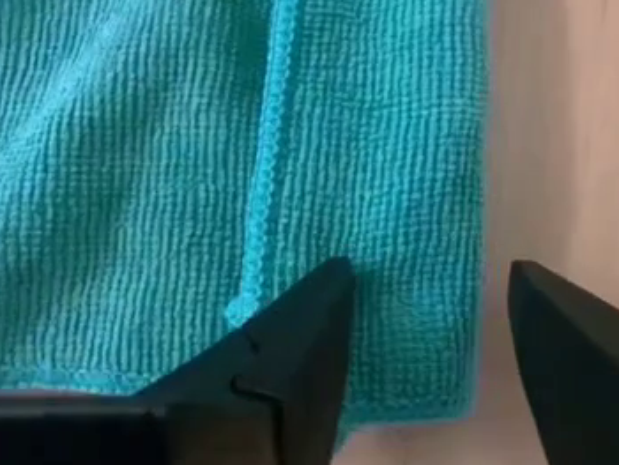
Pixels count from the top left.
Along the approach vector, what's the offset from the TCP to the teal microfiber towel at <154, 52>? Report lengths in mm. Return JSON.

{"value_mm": 24}

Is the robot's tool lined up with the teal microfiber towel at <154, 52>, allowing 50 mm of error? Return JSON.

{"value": false}

